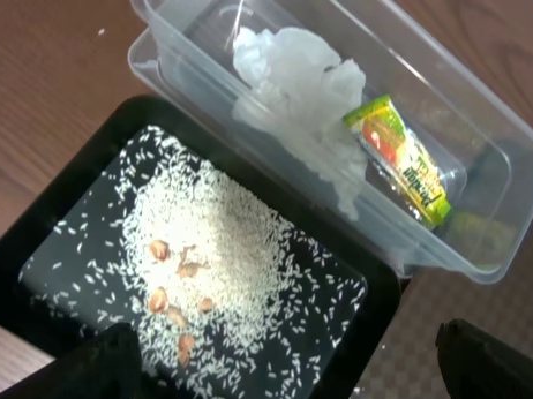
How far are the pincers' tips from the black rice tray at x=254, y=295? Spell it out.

twenty-three centimetres

